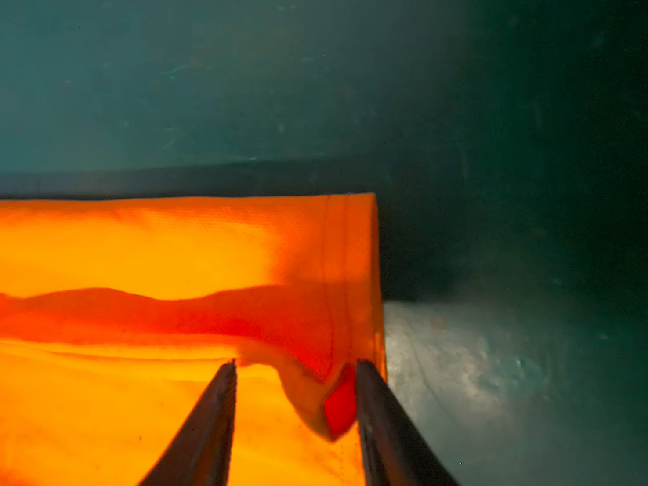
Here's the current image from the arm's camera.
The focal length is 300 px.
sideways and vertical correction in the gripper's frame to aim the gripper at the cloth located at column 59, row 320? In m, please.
left 0.122, then down 0.032
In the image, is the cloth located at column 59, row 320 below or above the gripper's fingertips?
above
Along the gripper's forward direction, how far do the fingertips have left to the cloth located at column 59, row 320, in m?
0.057
